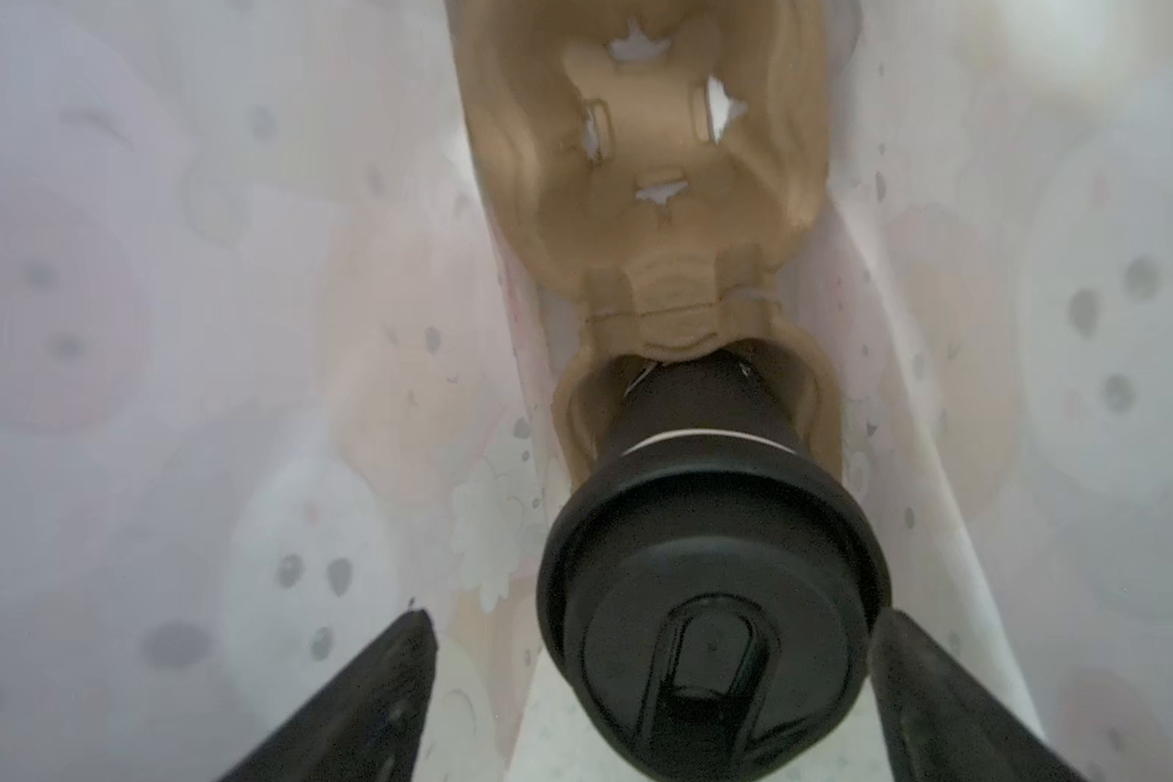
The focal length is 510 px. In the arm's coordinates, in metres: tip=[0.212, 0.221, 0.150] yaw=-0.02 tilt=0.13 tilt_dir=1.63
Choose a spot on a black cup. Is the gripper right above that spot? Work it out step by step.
Black cup: at (716, 588)
Going straight down, the gripper lands at: (651, 559)
Gap right in the picture ~ 0.015 m
Gap up in the picture ~ -0.007 m
Picture right, in the arm's axes = (cos(yaw), sin(yaw)) = (cos(-0.02), sin(-0.02)) = (1.000, -0.020)
Picture up, in the arm's axes = (-sin(yaw), cos(yaw)) = (0.020, 1.000)
Move = gap right * picture right + gap up * picture up = 0.015 * (1.000, -0.020) + (-0.007) * (0.020, 1.000) = (0.015, -0.007) m
Goal = tip + move = (0.212, 0.221) + (0.015, -0.007) = (0.227, 0.214) m
Length of the move = sqrt(0.015**2 + (-0.007)**2) = 0.017 m
Lined up (within 0.02 m)? 0.017 < 0.02, so yes
